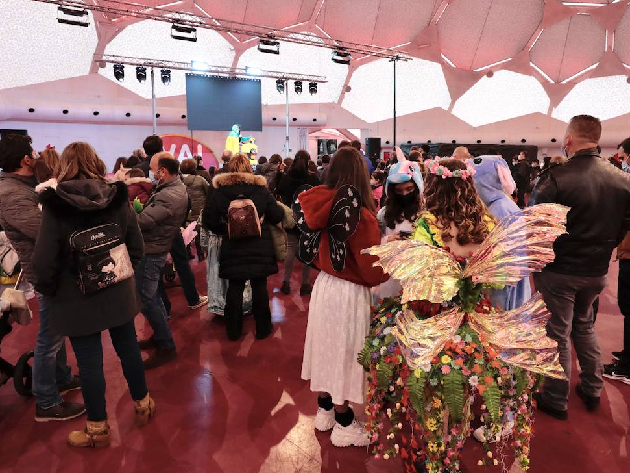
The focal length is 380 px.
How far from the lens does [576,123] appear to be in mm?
2258

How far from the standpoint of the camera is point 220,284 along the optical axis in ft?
13.2

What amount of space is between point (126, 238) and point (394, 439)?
184 centimetres

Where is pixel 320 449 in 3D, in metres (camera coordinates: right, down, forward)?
(0.04, 1.24, 2.30)

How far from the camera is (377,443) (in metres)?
2.33

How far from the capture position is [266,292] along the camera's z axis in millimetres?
3543

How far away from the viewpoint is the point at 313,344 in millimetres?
2203

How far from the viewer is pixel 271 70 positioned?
1614 centimetres

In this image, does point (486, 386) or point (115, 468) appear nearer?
point (486, 386)

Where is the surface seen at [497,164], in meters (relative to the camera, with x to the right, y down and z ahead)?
(1.24, -0.50, 2.53)

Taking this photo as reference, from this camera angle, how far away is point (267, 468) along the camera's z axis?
7.12ft

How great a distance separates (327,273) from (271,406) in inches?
46.4

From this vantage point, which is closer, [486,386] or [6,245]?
[486,386]

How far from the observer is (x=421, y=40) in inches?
637

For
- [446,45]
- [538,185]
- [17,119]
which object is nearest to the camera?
[538,185]

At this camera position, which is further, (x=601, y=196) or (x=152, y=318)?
(x=152, y=318)

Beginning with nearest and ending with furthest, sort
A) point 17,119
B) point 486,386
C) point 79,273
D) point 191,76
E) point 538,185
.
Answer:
1. point 486,386
2. point 79,273
3. point 538,185
4. point 17,119
5. point 191,76

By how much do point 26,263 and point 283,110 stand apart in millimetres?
15305

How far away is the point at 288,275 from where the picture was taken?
4981 mm

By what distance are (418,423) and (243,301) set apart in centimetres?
265

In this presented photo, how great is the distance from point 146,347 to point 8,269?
1.32 metres

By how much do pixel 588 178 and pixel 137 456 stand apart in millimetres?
3102

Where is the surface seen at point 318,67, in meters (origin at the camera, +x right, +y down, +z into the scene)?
(0.16, -8.12, 17.52)
